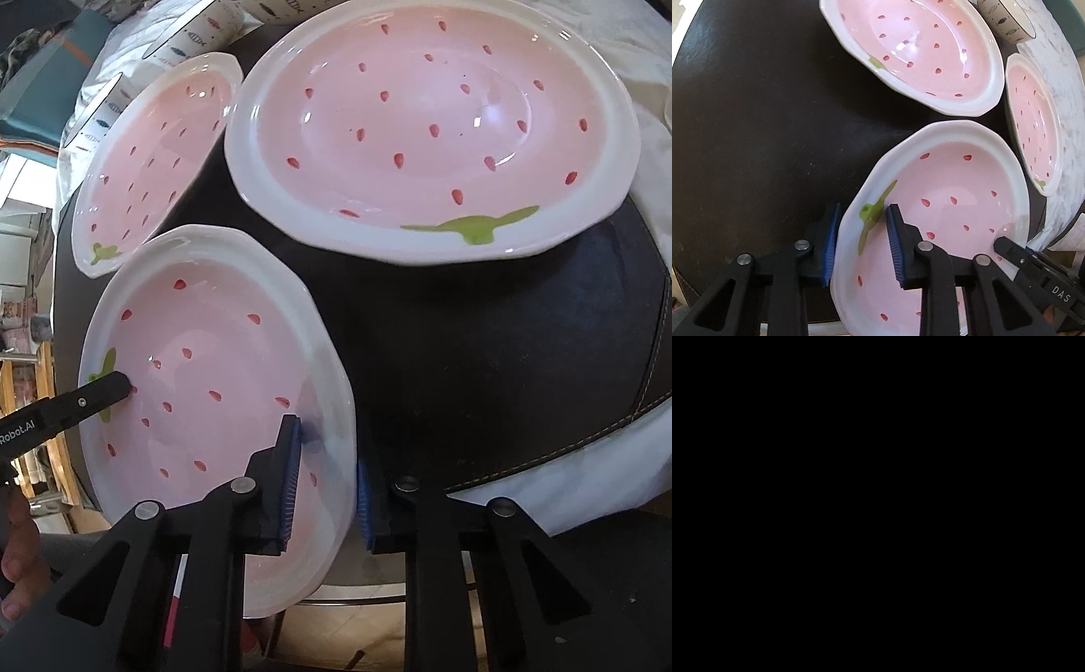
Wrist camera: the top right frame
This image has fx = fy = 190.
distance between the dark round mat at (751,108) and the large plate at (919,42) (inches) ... 6.1
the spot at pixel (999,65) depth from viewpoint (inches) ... 6.2
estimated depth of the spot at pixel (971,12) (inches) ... 6.1
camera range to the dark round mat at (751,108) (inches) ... 4.4
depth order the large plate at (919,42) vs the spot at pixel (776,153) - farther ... large plate at (919,42)
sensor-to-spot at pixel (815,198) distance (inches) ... 5.0
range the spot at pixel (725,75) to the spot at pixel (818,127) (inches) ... 3.6
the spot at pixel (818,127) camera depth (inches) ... 5.1
